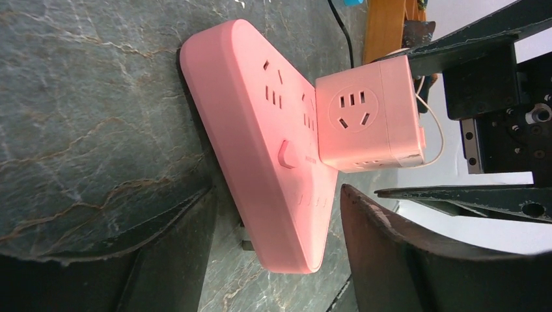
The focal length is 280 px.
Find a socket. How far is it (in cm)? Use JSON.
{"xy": [254, 97], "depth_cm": 12.2}
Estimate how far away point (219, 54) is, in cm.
11.4
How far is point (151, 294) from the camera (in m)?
0.074
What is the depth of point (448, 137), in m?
0.704
